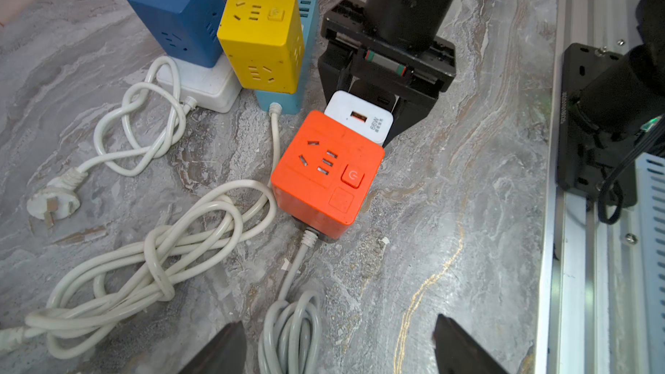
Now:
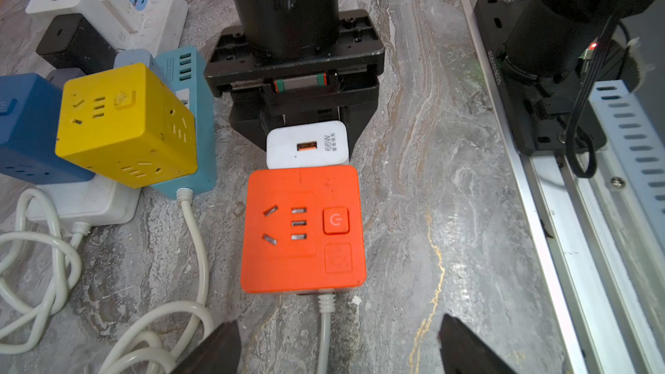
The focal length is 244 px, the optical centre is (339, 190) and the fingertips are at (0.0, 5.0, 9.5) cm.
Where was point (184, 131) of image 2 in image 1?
[298, 57]
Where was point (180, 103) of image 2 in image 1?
[301, 34]
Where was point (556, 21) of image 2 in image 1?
[636, 86]
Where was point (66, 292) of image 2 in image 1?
[169, 145]
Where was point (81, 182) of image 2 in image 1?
[203, 67]
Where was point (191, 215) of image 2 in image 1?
[277, 127]
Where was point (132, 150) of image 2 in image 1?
[267, 55]
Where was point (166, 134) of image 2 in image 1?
[291, 53]
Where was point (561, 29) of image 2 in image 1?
[637, 95]
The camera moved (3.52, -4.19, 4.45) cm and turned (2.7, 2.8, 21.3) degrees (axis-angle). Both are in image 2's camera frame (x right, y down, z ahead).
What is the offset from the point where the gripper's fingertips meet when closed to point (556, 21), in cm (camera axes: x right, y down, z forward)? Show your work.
Match in image 1: (636, 86)
Lens distortion: small
Corrected for the turn = (636, 86) rotated by (-2.7, -2.8, -21.3) degrees = (551, 14)
Disparity in y = 14 − 21 = -7 px, too small to triangulate
Estimated depth ≈ 19.5 cm
Right of the camera ≈ 17.4 cm
Down from the camera ≈ -12.8 cm
Offset = (right, down, depth) − fingertips = (17.4, -12.8, 19.5) − (0.0, 5.0, 9.5) = (17.4, -17.8, 10.0) cm
Would the fingertips close on that exact spot? no
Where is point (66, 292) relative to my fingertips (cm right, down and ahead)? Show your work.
Match in image 1: (169, 145)
Lens distortion: small
Corrected for the turn = (169, 145) rotated by (-2.7, -2.8, -21.3) degrees = (148, 224)
Disparity in x = 148 − 66 = 82 px
Pixels from centre = 148 − 339 = -191 px
Depth = (focal length × move right − pixels from centre × move ahead) ÷ disparity = (244 × 3.52 − (-191) × 4.45) ÷ 82 = (858.88 − (-849.95)) ÷ 82 = 1708.83 ÷ 82 = 20.8 cm
Right of the camera ≈ -23.4 cm
Down from the camera ≈ 8.1 cm
Offset = (right, down, depth) − fingertips = (-23.4, 8.1, 20.8) − (0.0, 5.0, 9.5) = (-23.4, 3.1, 11.3) cm
Would the fingertips close on that exact spot? no
